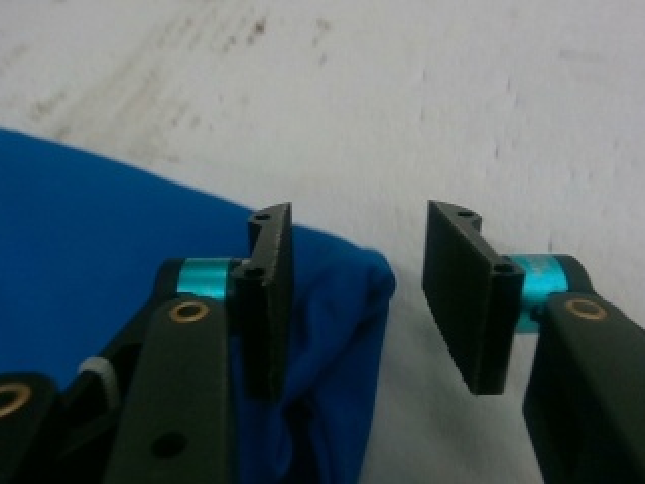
How far off is the spot at (523, 31) from whoever took this picture in centimeters? Just the number. 14.9
In this photo, does the spot at (180, 178) lie less than 30 centimeters from the point the shot was taken from? yes
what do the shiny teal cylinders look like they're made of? colored metal
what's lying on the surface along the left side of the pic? a blue cloth
How much distance separates the camera from the cloth at (41, 243) in centimeters? Just the number. 15.3
Along the viewing direction, how far away is the spot at (521, 212) in centimeters? Just the number. 11.9
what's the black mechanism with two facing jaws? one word gripper
